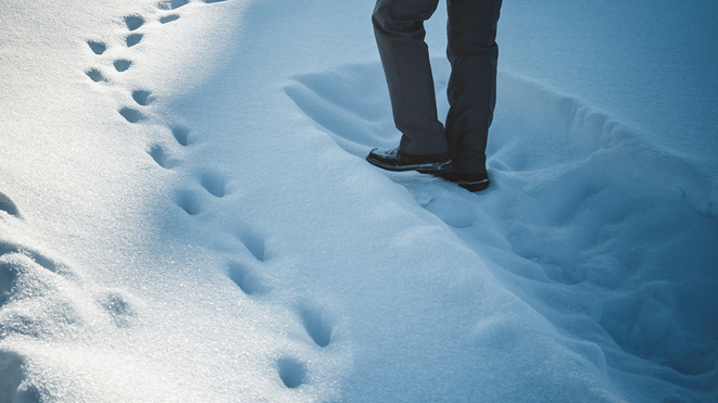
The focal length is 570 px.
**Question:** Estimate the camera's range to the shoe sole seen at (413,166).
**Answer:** Approx. 1.94 m.

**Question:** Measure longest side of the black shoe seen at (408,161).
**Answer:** Approx. 0.30 m.

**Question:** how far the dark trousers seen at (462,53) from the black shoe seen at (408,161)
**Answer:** Approx. 0.39 m.

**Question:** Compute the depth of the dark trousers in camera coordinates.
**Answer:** Approx. 1.87 m.

